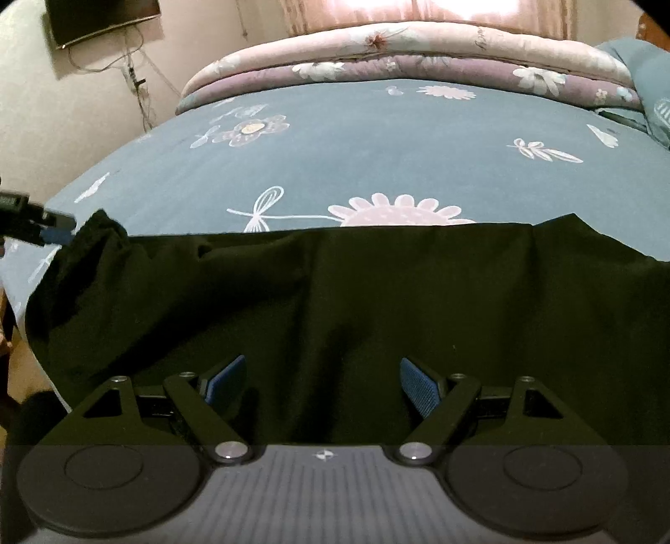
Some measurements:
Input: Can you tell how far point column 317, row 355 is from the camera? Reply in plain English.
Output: Measured from the camera, point column 317, row 355 is 7.0 inches away.
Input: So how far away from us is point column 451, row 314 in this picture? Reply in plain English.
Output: Point column 451, row 314 sits 7.4 inches from the camera.
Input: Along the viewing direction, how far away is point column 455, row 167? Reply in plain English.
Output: The distance between the camera and point column 455, row 167 comes out to 13.4 inches.
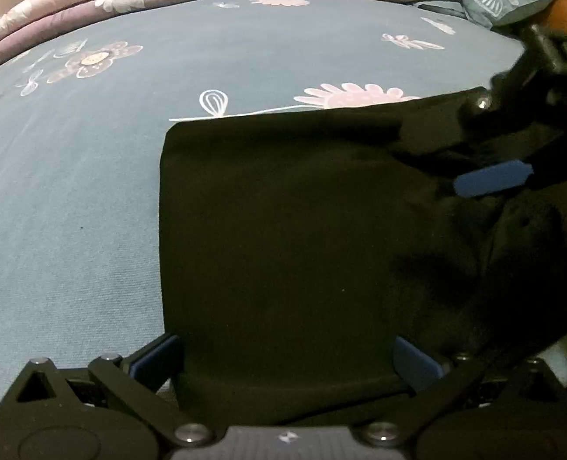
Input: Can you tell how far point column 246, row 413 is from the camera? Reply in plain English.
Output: Measured from the camera, point column 246, row 413 is 4.8 inches away.
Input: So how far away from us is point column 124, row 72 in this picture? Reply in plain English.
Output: Point column 124, row 72 sits 15.0 inches from the camera.
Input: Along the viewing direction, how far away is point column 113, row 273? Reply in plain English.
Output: The distance between the camera and point column 113, row 273 comes out to 6.8 inches.
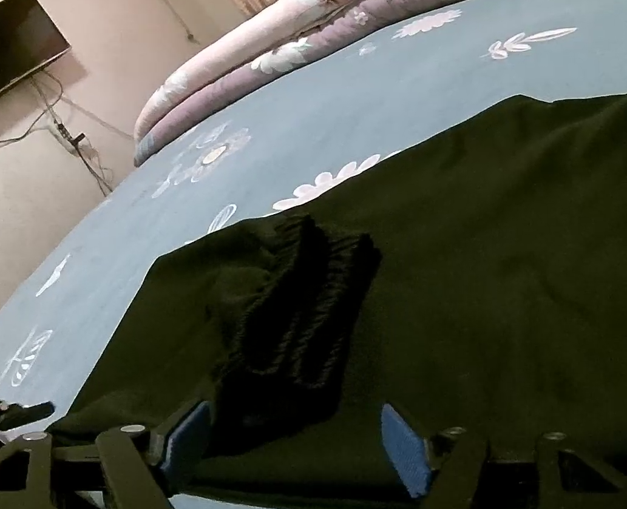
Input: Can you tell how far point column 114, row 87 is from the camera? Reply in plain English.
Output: Measured from the camera, point column 114, row 87 is 80.9 inches away.
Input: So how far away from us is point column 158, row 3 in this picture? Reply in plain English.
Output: Point column 158, row 3 sits 94.3 inches from the camera.
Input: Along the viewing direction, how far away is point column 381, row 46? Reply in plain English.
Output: The distance between the camera and point column 381, row 46 comes out to 31.6 inches.
